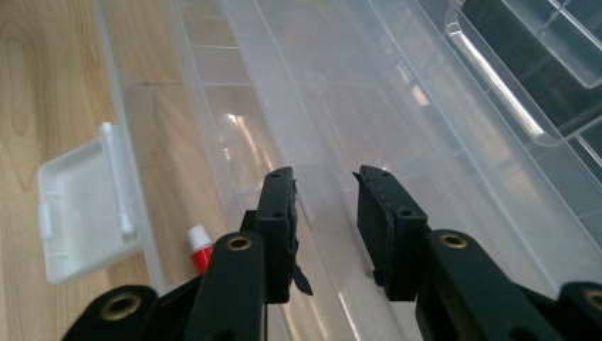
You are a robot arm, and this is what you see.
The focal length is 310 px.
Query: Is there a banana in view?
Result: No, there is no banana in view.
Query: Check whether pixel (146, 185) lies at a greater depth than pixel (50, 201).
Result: Yes
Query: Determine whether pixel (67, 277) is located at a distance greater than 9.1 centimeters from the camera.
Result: Yes
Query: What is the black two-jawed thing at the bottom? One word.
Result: Gripper
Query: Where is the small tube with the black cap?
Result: The small tube's cap is white, not black, and it is at the lower left.
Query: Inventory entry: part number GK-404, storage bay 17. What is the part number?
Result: The part number is GK-404.
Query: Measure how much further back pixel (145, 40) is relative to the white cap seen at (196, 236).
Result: Close to 9.7 centimeters.
